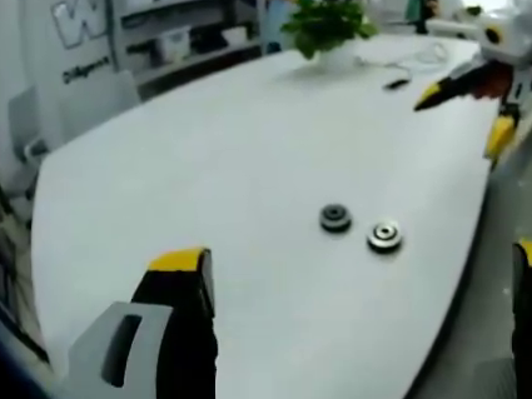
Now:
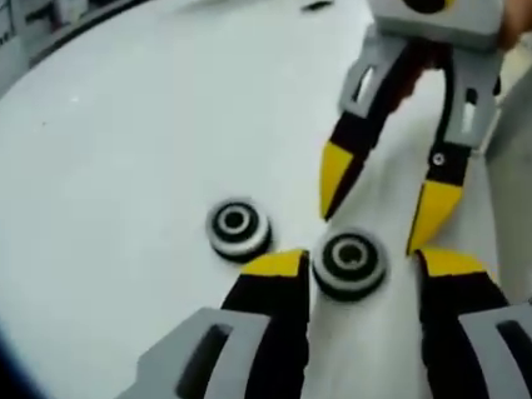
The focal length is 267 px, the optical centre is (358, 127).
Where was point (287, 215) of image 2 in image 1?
[360, 215]
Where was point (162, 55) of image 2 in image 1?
[280, 117]
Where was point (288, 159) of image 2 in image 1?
[365, 190]
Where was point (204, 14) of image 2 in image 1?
[308, 84]
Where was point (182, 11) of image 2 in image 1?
[288, 78]
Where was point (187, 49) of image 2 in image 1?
[299, 115]
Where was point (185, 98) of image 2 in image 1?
[304, 150]
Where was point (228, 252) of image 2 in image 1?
[329, 224]
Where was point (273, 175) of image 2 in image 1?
[356, 197]
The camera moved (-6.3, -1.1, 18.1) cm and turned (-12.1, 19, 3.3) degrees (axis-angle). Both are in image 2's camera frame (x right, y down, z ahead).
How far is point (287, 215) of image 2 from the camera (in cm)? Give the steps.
Same point in image 1: (360, 215)
Lens distortion: too large to triangulate
Estimated depth ≈ 17.2 cm
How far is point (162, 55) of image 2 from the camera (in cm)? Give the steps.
Same point in image 1: (280, 117)
Lens distortion: too large to triangulate
Estimated depth ≈ 35.9 cm
